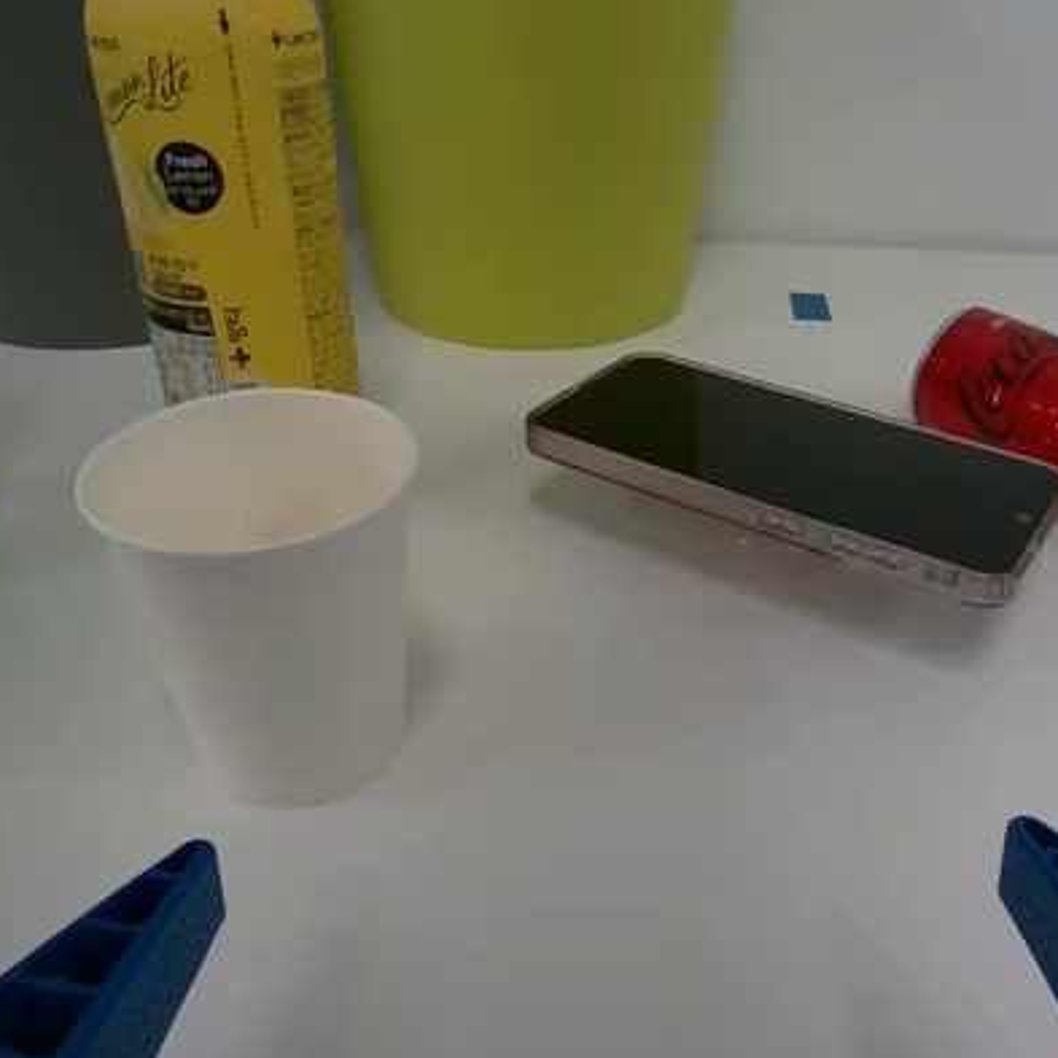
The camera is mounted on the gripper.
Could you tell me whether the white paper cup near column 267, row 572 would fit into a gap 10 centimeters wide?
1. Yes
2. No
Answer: 1. Yes
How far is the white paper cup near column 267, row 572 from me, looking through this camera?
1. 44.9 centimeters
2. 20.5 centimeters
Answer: 2. 20.5 centimeters
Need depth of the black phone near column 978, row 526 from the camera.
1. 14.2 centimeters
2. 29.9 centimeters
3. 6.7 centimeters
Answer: 2. 29.9 centimeters
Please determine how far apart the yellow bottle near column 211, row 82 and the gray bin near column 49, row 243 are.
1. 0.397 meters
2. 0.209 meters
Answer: 2. 0.209 meters
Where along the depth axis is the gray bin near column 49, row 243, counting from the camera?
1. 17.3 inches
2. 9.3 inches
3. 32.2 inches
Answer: 1. 17.3 inches
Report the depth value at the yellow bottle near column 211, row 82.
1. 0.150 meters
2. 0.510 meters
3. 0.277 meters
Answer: 3. 0.277 meters
